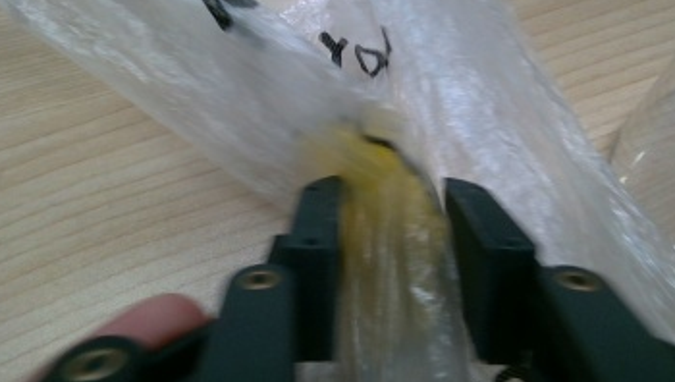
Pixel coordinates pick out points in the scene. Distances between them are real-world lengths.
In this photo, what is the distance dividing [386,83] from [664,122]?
9.3 centimetres

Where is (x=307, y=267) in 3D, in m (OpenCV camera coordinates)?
(-0.005, 0.013, 0.073)

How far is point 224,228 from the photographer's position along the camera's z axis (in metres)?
0.117

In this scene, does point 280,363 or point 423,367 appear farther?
point 423,367

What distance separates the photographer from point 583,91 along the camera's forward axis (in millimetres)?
140

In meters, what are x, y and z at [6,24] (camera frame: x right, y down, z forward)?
(-0.125, -0.063, 0.163)

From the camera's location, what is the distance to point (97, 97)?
0.463 ft

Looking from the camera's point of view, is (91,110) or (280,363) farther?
(91,110)

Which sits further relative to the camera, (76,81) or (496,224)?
(76,81)

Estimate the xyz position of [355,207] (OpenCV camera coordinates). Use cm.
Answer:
(0.4, 0.4, 9.8)

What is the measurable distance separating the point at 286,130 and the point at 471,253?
62mm

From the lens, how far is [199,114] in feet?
0.397

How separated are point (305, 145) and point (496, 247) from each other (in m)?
0.058

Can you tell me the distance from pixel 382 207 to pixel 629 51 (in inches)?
4.87

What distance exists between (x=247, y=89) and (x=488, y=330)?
93mm

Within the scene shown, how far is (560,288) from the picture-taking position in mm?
65

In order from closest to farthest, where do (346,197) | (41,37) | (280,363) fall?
(280,363)
(346,197)
(41,37)

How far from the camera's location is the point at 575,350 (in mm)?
55

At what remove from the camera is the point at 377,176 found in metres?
0.101

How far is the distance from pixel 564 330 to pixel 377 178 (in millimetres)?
54

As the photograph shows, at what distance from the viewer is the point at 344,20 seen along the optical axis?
151 mm

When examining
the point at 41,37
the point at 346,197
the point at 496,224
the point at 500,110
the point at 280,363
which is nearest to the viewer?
the point at 280,363

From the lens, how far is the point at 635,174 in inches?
4.80
